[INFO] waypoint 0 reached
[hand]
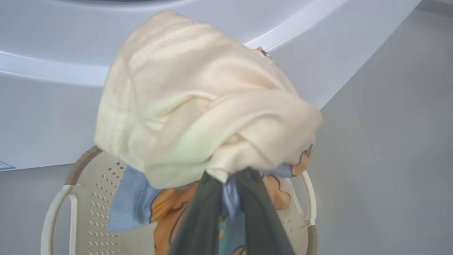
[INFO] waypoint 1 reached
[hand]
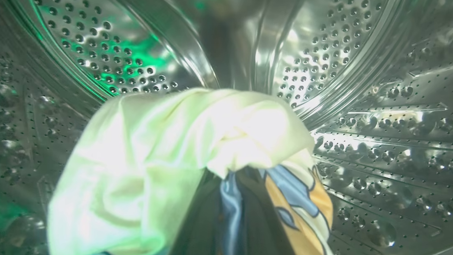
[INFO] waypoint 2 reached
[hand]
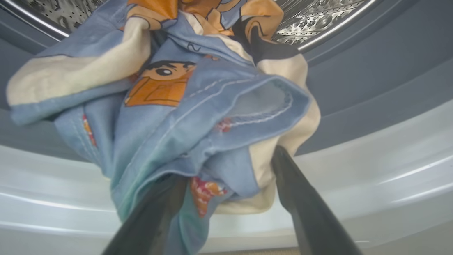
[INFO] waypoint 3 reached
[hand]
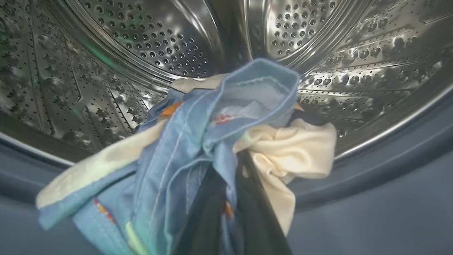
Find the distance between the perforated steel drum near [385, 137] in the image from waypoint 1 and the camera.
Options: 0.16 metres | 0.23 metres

0.23 metres

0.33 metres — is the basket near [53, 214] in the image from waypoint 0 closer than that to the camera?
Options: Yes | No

Yes

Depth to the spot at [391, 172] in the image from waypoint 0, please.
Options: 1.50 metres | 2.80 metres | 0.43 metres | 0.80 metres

0.43 metres

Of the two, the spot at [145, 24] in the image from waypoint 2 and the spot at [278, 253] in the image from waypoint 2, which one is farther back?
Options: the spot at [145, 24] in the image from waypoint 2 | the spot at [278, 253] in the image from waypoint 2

the spot at [278, 253] in the image from waypoint 2

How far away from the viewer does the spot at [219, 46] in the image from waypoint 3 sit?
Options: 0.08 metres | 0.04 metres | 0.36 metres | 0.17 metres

0.36 metres

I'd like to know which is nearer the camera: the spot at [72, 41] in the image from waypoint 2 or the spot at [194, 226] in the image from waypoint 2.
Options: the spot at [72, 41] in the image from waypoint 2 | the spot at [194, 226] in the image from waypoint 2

the spot at [194, 226] in the image from waypoint 2

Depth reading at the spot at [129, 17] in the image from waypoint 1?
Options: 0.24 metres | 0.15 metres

0.24 metres

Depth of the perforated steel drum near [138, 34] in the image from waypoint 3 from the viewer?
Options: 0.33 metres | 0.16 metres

0.33 metres

